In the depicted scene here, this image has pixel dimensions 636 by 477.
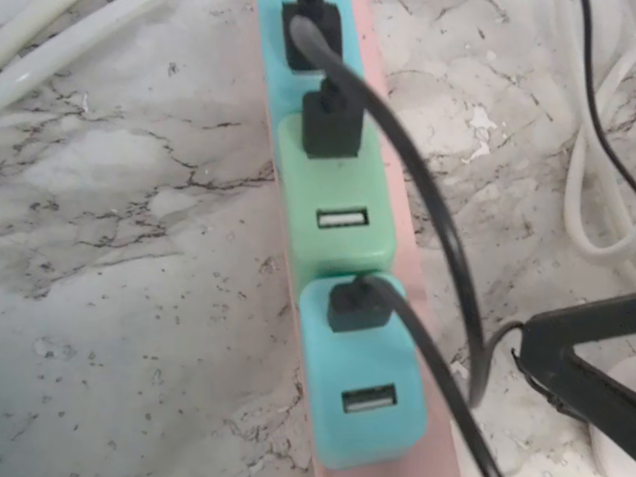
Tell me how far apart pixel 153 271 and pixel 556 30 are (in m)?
0.218

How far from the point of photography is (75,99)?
0.769 feet

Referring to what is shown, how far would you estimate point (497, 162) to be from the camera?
23.2 centimetres

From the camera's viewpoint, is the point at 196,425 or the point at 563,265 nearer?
the point at 196,425

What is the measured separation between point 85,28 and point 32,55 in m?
0.023

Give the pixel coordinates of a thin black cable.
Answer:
[459, 266]

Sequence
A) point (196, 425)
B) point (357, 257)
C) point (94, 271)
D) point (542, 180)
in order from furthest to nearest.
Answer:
point (542, 180) → point (94, 271) → point (196, 425) → point (357, 257)

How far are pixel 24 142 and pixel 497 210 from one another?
0.581 feet

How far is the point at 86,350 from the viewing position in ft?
0.641

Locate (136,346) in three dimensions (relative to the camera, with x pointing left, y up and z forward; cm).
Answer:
(5.8, -3.6, 19.6)

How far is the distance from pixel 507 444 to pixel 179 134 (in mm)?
168

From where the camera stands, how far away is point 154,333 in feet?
0.649

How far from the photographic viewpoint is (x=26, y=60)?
0.746ft

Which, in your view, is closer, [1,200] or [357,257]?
[357,257]

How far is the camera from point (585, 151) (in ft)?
0.776

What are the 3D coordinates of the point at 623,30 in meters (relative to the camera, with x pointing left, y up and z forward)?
(-0.163, 0.105, 0.269)

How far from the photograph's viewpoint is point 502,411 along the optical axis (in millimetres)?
185

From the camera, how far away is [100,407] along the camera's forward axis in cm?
18.8
